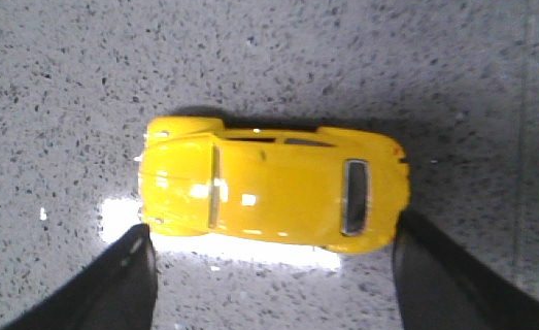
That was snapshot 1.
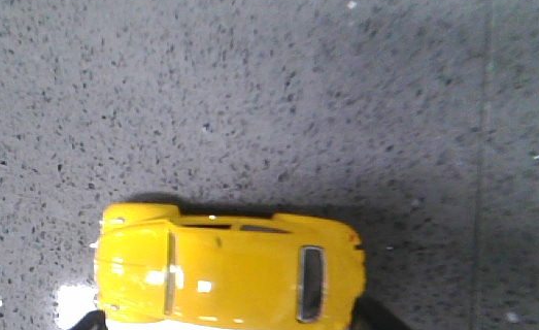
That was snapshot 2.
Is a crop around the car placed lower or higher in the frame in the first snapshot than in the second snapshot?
higher
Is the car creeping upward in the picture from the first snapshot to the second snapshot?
no
